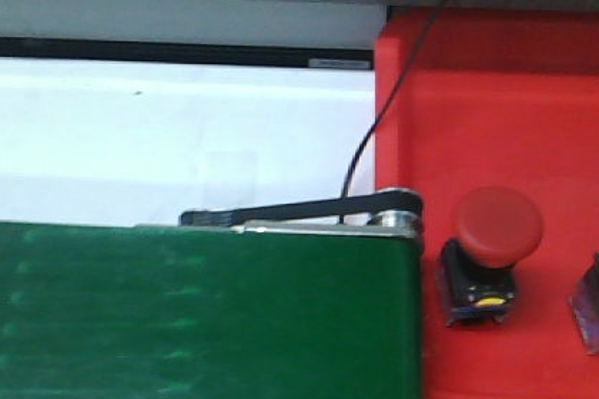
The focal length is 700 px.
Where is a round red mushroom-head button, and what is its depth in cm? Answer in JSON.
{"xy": [499, 221], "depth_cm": 29.7}
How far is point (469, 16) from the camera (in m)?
0.406
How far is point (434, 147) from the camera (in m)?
0.412
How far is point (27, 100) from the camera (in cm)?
44.1
